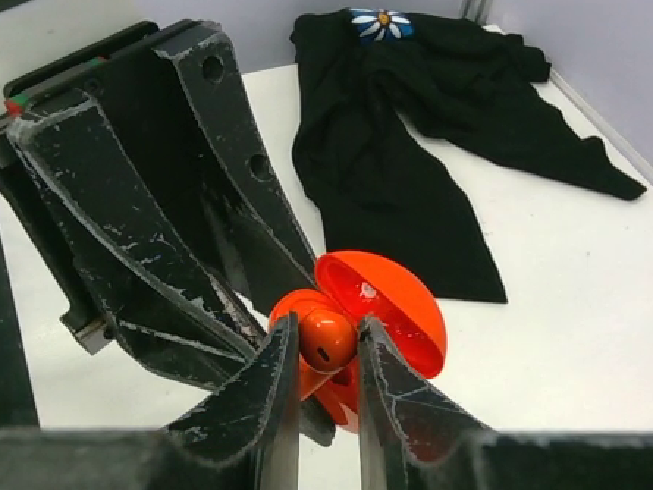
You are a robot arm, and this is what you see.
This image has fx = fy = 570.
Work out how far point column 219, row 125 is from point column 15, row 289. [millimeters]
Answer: 436 millimeters.
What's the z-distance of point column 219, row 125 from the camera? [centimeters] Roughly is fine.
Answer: 17 centimeters.
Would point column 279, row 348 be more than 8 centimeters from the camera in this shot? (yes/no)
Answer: Yes.
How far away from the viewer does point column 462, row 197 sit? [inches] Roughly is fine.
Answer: 24 inches.
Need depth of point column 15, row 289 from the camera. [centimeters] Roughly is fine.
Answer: 52 centimeters.
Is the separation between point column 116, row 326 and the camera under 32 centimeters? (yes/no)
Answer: Yes.
